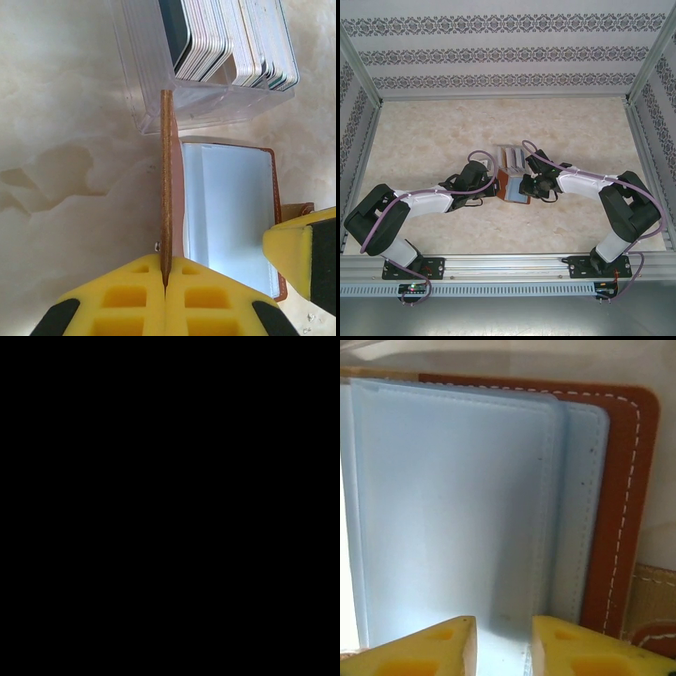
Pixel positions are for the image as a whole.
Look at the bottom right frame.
### vertical distance from gripper axis to the sleeves at (454, 510) (gripper frame) in cm? Answer in a sentence.
Move 2.8 centimetres up.

### Work out how far left or right the card holder at (629, 491) is from the claw. (Unit: cm) Tell me briefly.
Close to 2.7 centimetres to the right.

### Tell me the along-axis distance from the gripper's tips to the sleeves at (454, 510). (Unit: cm) Tell me briefly.
Approx. 1.5 centimetres.

### How far left/right must the TCP travel to sit in line with the sleeves at (454, 510) in cm? Tell me briefly.
Just about 1.3 centimetres to the left.

### In the wrist camera, up or down from the end effector centerline, how far is the card holder at (629, 491) in cm? Answer in a sentence.
Go 3.8 centimetres up.

